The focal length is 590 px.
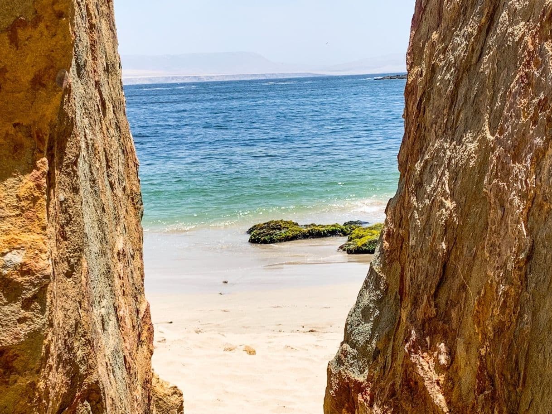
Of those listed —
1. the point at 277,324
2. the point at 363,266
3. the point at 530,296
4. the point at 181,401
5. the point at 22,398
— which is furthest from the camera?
the point at 363,266

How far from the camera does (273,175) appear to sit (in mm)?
22297

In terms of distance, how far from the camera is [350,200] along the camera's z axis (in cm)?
1812

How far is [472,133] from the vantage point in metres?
3.25

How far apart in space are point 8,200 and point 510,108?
90.6 inches

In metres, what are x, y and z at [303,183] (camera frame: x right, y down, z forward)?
(0.97, -0.83, 20.69)

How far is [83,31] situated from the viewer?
289 centimetres

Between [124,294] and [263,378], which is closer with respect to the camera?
[124,294]

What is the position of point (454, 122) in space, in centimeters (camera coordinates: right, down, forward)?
(103, -48, 343)

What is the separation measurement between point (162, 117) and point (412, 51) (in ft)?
161

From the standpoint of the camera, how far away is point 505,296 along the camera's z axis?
2818mm

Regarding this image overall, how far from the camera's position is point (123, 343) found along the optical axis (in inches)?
127

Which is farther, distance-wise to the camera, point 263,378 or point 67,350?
point 263,378

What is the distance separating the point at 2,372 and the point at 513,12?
111 inches

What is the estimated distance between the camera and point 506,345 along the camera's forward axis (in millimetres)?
2814

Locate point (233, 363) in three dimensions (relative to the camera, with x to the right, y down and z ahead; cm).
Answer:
(-49, 178, 679)

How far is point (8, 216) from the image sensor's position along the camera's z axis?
2.01 m

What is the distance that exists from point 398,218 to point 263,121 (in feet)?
136

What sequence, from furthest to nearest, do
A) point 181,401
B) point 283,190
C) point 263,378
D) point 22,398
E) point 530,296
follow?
point 283,190
point 263,378
point 181,401
point 530,296
point 22,398

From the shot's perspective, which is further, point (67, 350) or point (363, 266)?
point (363, 266)

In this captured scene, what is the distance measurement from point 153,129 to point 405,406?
40.0 metres

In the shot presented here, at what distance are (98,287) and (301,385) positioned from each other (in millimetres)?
3878

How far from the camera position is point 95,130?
3.10 meters
